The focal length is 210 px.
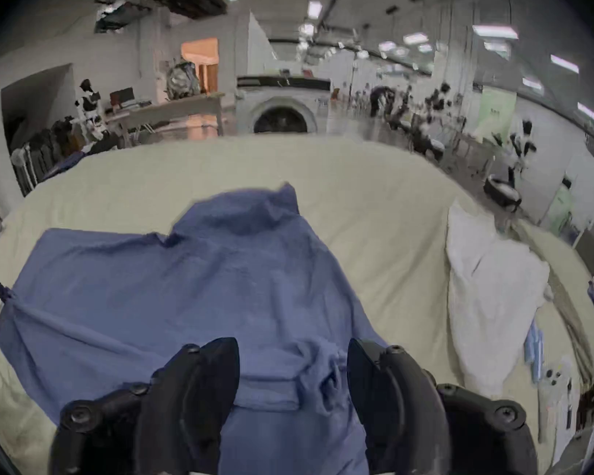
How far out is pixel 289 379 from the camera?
0.156 metres

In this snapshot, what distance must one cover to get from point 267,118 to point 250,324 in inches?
52.62

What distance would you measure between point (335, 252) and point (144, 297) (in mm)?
259

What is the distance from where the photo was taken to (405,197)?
0.437 meters

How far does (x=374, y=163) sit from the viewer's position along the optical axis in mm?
591

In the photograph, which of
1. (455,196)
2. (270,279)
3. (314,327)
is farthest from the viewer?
(455,196)

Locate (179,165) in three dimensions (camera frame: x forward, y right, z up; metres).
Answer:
(0.494, -0.323, 0.202)

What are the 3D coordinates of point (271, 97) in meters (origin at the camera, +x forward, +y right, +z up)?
(1.089, -0.152, 0.866)

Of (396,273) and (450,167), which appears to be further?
(450,167)

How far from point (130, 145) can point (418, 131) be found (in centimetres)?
448.5

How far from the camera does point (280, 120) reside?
1.221m

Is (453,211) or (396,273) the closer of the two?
(396,273)

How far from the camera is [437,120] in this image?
9.641 feet

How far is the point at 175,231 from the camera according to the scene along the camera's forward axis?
256mm

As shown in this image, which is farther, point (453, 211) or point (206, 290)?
point (453, 211)

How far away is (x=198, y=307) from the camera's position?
20.3 centimetres

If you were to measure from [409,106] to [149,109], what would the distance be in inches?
259.04

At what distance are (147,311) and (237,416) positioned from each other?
153 mm

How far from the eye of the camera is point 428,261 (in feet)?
0.928

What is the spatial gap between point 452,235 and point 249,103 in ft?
4.218

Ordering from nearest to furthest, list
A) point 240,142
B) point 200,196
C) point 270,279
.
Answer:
point 270,279, point 200,196, point 240,142

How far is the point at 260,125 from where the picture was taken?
4.058ft

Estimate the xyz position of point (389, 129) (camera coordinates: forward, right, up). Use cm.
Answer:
(532.8, 278.7, 328.8)
